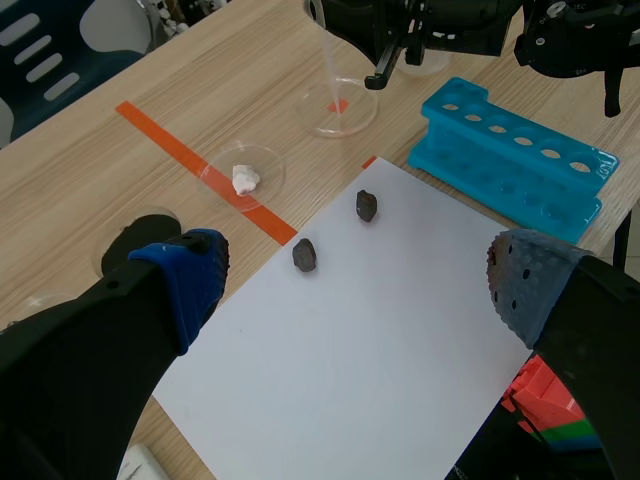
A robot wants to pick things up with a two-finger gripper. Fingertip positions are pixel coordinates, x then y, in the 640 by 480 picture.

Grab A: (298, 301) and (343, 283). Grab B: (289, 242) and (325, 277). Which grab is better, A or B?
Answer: B

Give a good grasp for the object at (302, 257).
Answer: [[284, 269], [326, 250]]

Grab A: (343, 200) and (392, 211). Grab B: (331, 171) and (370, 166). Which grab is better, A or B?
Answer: A

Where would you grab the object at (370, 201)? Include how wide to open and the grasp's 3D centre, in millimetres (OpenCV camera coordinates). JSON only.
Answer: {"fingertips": [[345, 211], [388, 208]], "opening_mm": 39, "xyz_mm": [40, -34, 364]}

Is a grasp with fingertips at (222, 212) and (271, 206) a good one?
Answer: No

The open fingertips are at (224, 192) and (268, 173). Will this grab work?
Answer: Yes

